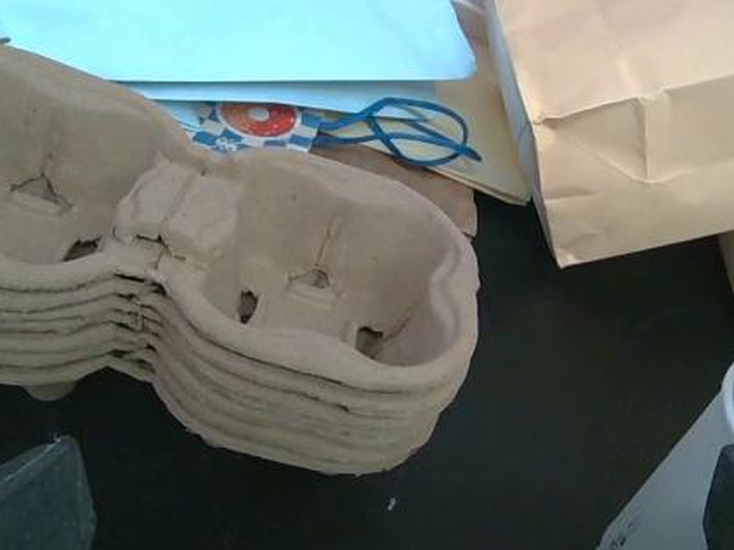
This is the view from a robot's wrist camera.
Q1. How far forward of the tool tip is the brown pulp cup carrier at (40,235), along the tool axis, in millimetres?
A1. Close to 148 mm.

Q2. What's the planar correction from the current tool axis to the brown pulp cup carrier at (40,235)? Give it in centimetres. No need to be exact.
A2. The in-plane displacement from the gripper axis to the brown pulp cup carrier at (40,235) amounts to 13 cm to the left and 3 cm down.

